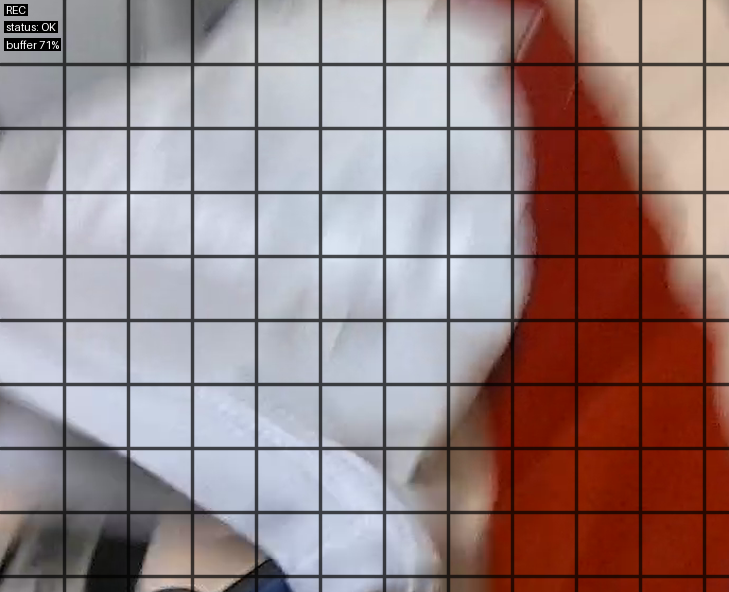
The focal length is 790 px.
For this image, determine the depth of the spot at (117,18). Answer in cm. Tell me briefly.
Maybe 163 centimeters.
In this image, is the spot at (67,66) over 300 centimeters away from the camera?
no
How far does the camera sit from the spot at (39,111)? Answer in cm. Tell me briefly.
Looks like 174 centimeters.
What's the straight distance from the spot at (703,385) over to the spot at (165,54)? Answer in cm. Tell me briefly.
It's about 147 centimeters.
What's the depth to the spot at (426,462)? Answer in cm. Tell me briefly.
About 23 centimeters from the camera.
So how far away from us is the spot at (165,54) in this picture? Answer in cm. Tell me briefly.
Depth: 151 centimeters.
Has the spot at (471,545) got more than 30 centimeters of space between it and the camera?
no
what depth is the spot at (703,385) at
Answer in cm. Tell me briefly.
Looks like 23 centimeters.
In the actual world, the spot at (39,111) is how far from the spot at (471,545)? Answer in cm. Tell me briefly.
~180 centimeters
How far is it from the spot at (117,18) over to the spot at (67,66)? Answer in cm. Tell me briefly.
roughly 17 centimeters
